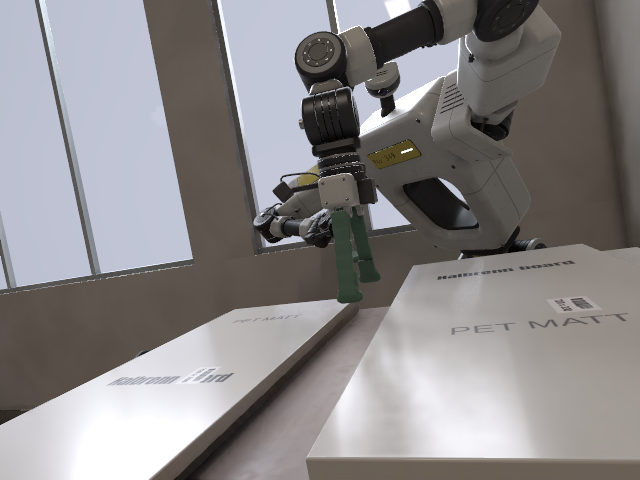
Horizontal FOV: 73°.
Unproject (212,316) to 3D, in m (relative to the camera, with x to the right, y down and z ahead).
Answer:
(-0.556, 0.396, 2.218)

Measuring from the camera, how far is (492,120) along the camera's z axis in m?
0.917

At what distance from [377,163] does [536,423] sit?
43.87 inches

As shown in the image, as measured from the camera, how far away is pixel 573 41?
5.220 ft

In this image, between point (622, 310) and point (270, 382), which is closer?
point (622, 310)

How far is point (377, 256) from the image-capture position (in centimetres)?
191.1

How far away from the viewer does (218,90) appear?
2.069 meters

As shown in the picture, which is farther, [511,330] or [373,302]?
[373,302]

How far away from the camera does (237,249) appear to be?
2130 mm

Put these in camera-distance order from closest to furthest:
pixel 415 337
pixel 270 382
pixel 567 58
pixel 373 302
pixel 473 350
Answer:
pixel 473 350 → pixel 415 337 → pixel 270 382 → pixel 567 58 → pixel 373 302

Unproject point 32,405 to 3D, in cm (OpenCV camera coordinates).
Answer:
(-181.9, 104.7, 271.3)

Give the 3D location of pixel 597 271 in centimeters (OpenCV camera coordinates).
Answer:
(38.2, 4.3, 59.1)

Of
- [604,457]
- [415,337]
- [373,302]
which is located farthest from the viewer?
[373,302]

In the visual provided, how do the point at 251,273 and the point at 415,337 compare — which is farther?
the point at 251,273

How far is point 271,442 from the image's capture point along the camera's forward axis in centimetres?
46.4

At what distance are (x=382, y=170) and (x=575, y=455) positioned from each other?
115.8 cm

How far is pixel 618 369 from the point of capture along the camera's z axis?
0.299 metres

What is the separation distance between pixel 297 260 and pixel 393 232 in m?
0.470

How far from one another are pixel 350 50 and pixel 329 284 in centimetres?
146.9

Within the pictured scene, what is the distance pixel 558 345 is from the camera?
0.360m

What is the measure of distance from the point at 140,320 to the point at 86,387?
1.838 metres

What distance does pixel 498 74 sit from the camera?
75.4cm

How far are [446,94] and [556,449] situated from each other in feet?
2.976
